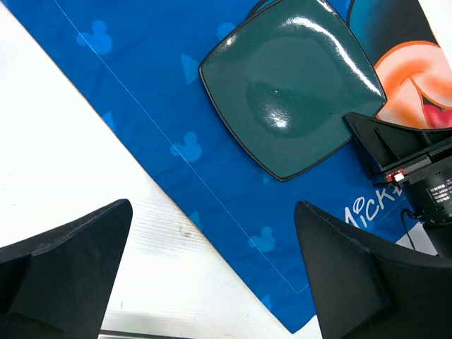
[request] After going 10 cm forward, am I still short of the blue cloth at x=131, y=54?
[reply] Yes
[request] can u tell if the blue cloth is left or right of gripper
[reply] left
